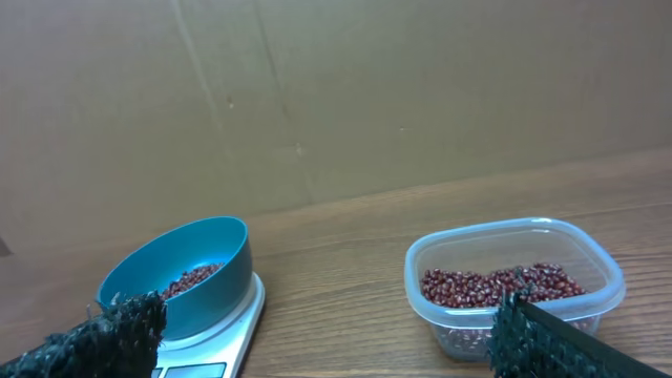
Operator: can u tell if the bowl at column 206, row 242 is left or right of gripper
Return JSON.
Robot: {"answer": "left"}
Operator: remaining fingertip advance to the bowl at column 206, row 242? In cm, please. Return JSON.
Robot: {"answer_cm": 31.7}
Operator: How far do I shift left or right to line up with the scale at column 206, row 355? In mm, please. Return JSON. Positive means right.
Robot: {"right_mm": -131}
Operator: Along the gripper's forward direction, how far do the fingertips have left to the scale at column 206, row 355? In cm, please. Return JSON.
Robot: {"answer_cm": 17.2}
